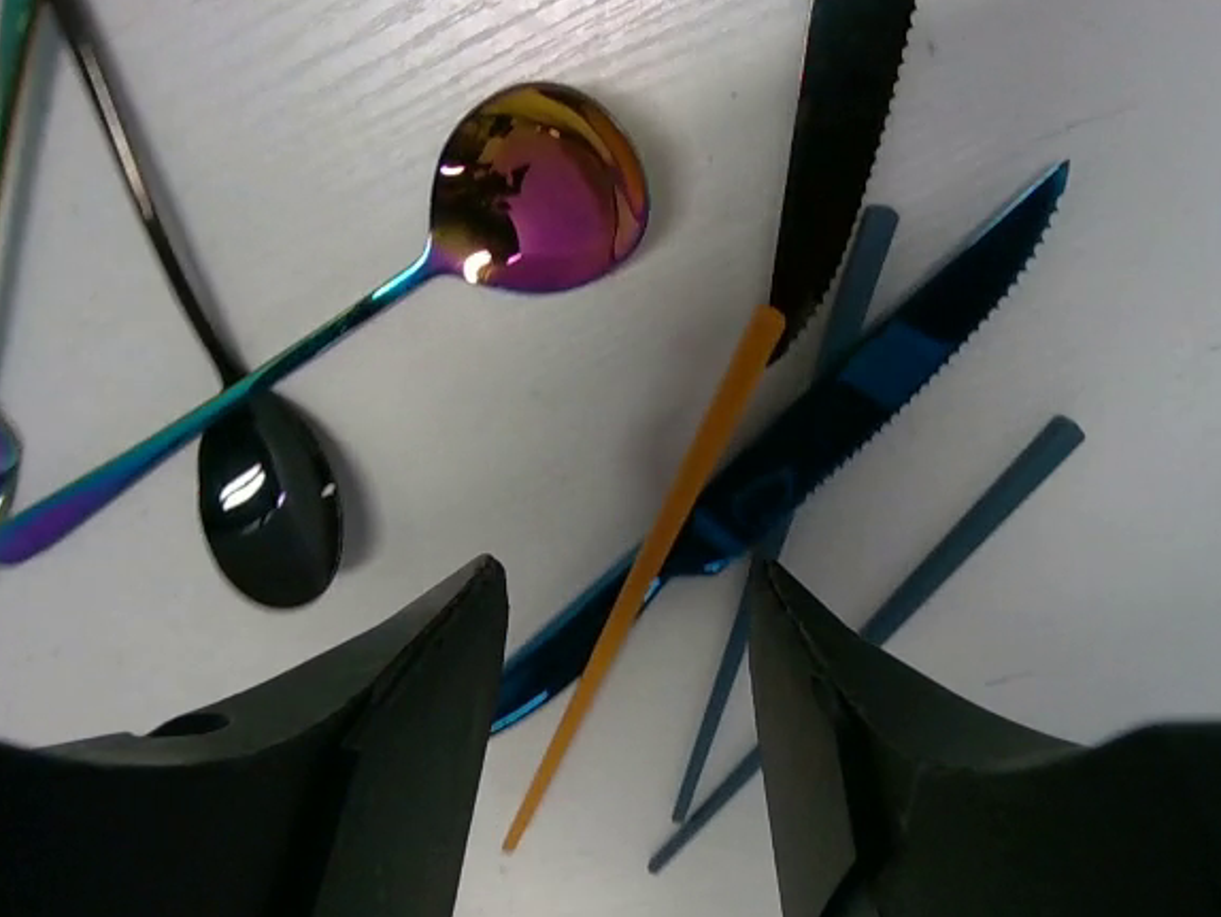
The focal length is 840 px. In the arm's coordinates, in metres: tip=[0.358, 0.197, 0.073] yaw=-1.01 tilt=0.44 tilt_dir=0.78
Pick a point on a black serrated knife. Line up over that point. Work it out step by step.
Black serrated knife: at (862, 1)
Going straight down, the gripper lands at: (662, 450)
Error right in the picture ≈ 0.037 m
Error up in the picture ≈ 0.095 m
Picture right, in the arm's axes = (cos(yaw), sin(yaw)) = (cos(-1.01), sin(-1.01)) = (0.532, -0.847)
Picture up, in the arm's axes = (-sin(yaw), cos(yaw)) = (0.847, 0.532)
Move = error right × picture right + error up × picture up = 0.037 × (0.532, -0.847) + 0.095 × (0.847, 0.532) = (0.100, 0.019) m
Goal = tip + move = (0.358, 0.197) + (0.100, 0.019) = (0.458, 0.216) m
Length of the move = √(0.100² + 0.019²) = 0.102 m
Lined up before moving (within 0.02 m)? 0.102 ≥ 0.02, so no
